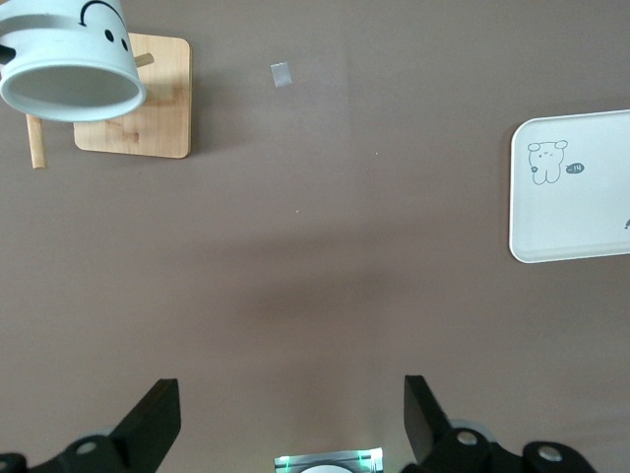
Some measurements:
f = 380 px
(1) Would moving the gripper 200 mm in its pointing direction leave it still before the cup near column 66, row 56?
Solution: no
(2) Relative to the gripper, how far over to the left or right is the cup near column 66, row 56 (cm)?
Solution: left 15.9 cm
